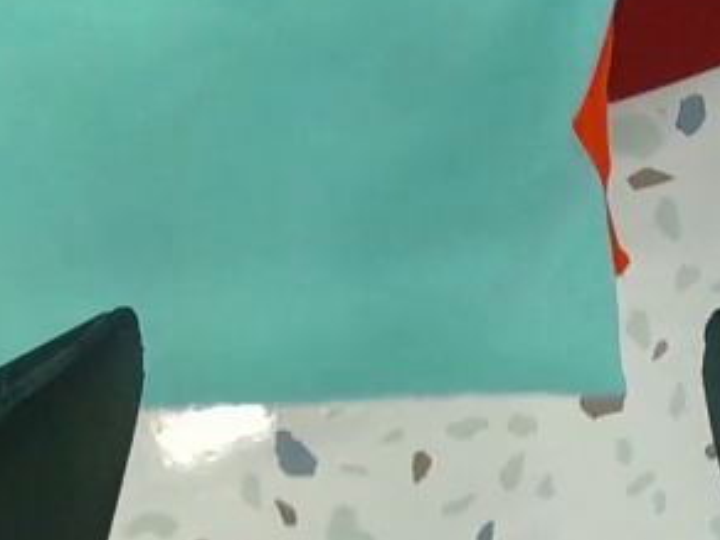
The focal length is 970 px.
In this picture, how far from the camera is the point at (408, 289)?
26.0 centimetres
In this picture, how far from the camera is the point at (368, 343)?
26.4 centimetres
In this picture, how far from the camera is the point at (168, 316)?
26.9 centimetres
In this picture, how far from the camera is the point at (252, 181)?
25.8 centimetres
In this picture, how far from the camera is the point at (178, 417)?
36.7 centimetres
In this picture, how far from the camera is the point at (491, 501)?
39.0 centimetres
